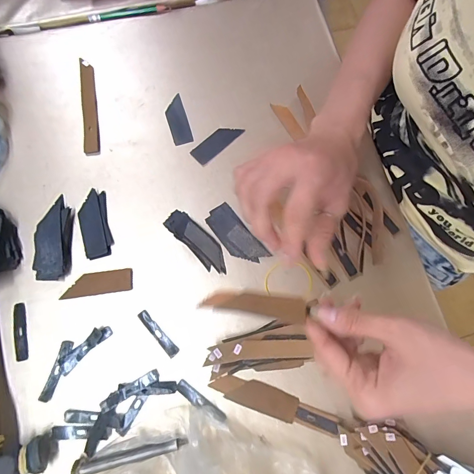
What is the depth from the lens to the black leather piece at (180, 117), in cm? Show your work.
Edge pixels: (174, 96), (189, 143)
Real size across the line of sight ≈ 5.9 cm
Apparent size = √((189 - 174)² + (143 - 96)²) = 49 px
Focal length ≈ 340 px
Depth = focal length · real size / apparent size = 340 · 5.9 / 49 = 40.9 cm
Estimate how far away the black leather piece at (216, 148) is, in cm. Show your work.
Edge pixels: (199, 163), (242, 129)
Real size across the line of sight ≈ 6.4 cm
Apparent size = √((242 - 199)² + (163 - 129)²) = 55 px
Depth = focal length · real size / apparent size = 340 · 6.4 / 55 = 39.6 cm
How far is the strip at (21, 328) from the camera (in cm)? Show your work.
Edge pixels: (18, 302), (22, 361)
Real size across the line of sight ≈ 5.6 cm
Apparent size = √((22 - 18)² + (361 - 302)²) = 59 px
Depth = focal length · real size / apparent size = 340 · 5.6 / 59 = 32.3 cm
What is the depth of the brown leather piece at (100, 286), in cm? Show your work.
Edge pixels: (60, 295), (133, 285)
Real size across the line of sight ≈ 7.3 cm
Apparent size = √((133 - 60)² + (295 - 285)²) = 74 px
Depth = focal length · real size / apparent size = 340 · 7.3 / 74 = 33.5 cm
